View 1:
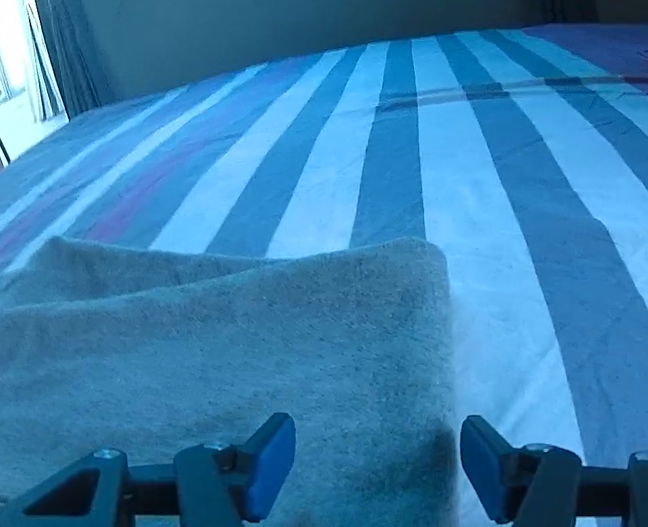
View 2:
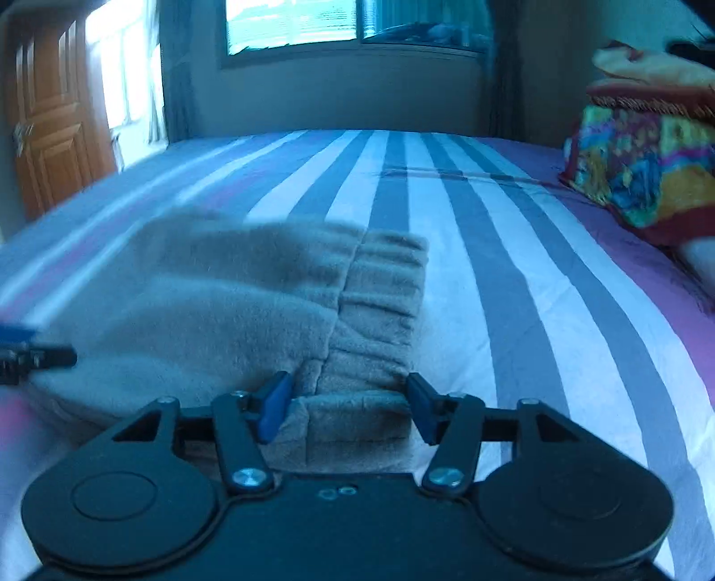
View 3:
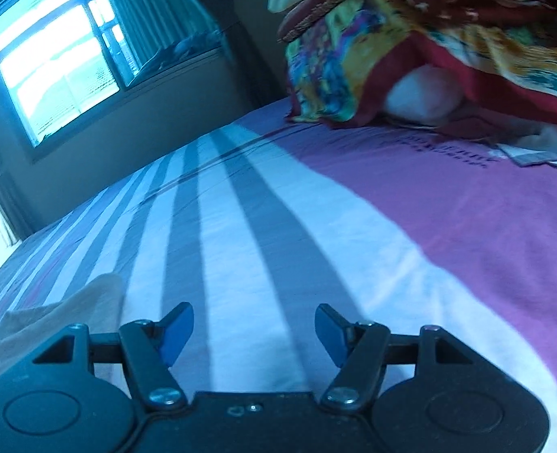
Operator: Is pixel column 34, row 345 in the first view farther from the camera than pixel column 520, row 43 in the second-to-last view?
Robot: no
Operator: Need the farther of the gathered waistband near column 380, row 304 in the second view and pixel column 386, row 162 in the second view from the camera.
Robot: pixel column 386, row 162 in the second view
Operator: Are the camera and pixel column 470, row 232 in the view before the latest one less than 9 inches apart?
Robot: no
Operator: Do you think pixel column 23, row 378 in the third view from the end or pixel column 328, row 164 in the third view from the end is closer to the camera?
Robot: pixel column 23, row 378 in the third view from the end
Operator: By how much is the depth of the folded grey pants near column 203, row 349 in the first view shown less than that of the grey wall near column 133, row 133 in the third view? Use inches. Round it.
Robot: 61 inches
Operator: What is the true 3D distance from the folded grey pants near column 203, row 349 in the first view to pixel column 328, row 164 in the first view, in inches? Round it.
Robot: approximately 10 inches
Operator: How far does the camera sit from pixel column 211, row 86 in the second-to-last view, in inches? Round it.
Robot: approximately 61 inches
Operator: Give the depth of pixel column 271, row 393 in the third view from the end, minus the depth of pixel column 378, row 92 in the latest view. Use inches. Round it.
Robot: -10 inches
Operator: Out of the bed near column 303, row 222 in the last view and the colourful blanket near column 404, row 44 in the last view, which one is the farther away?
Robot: the colourful blanket
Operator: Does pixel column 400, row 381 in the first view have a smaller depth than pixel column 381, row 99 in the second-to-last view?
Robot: yes
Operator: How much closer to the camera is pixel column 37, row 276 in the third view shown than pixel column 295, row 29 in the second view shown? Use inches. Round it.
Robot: 40 inches
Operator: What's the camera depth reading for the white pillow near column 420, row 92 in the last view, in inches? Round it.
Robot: approximately 14 inches
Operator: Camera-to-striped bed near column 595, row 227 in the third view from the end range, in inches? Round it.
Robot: approximately 10 inches
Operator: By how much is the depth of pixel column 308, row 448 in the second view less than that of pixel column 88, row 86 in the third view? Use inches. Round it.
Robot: 64 inches
